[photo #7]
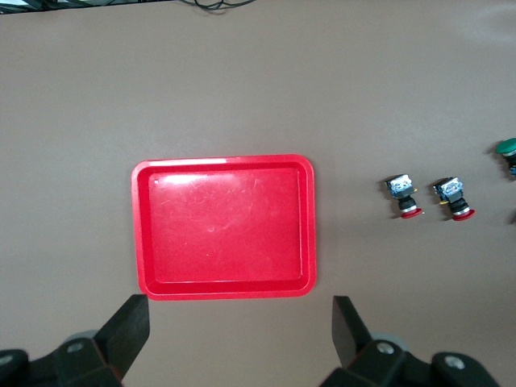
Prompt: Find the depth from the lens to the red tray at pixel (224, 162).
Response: 56.6 centimeters

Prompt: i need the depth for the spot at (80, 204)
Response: 59.7 centimeters

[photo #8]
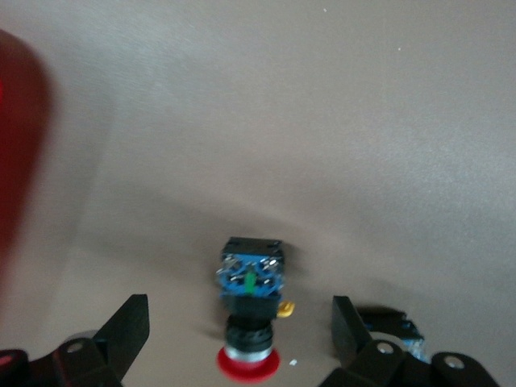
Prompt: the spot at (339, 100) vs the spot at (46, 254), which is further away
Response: the spot at (46, 254)

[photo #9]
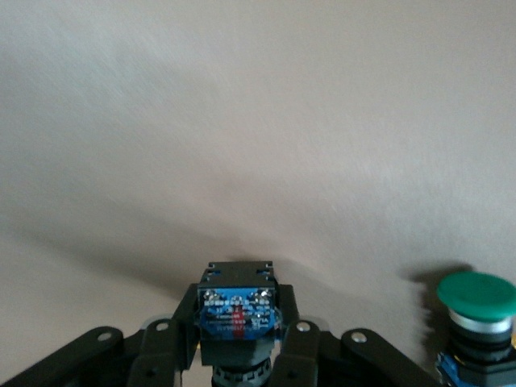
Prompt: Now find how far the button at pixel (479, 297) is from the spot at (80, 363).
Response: 18.7 centimeters

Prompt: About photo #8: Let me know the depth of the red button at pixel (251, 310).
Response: 17.3 centimeters

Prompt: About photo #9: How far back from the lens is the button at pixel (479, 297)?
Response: 16.6 centimeters

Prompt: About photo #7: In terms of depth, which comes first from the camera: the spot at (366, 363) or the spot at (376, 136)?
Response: the spot at (366, 363)

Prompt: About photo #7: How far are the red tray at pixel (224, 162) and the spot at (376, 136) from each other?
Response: 29.0 centimeters

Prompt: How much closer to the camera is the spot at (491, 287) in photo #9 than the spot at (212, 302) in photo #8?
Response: 3.6 centimeters

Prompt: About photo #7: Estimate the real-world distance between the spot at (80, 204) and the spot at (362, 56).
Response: 60.3 centimeters

